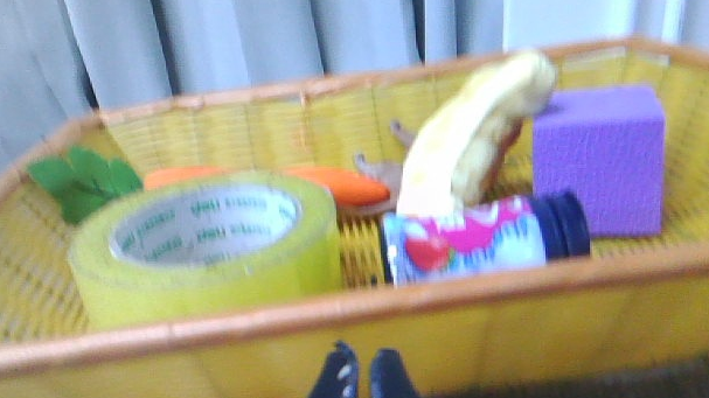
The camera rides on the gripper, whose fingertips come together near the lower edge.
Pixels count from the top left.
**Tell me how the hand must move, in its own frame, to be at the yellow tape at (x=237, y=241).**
6.1 centimetres left, 3.7 centimetres down and 18.1 centimetres forward

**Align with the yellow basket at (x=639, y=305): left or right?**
right

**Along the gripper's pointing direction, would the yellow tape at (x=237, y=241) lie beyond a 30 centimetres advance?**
no

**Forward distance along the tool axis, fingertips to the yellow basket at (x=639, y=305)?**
~5.2 centimetres

